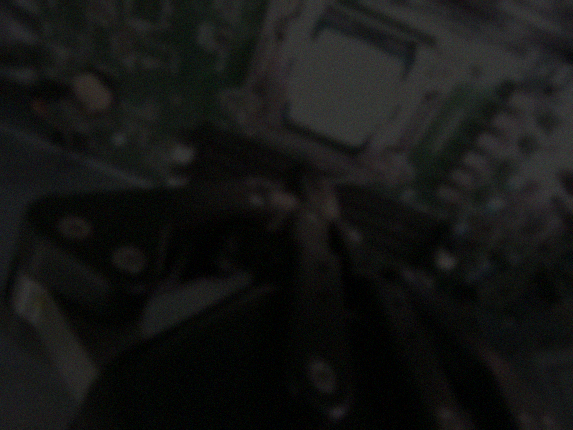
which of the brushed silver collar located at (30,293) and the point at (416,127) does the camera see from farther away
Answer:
point at (416,127)
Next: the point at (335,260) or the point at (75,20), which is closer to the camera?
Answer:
point at (335,260)
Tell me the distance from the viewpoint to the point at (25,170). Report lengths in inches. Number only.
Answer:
7.3
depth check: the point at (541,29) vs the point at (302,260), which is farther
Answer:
point at (541,29)
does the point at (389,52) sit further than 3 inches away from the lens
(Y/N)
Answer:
Y
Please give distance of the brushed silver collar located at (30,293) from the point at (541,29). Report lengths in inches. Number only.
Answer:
7.3
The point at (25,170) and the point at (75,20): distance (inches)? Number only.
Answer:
3.0
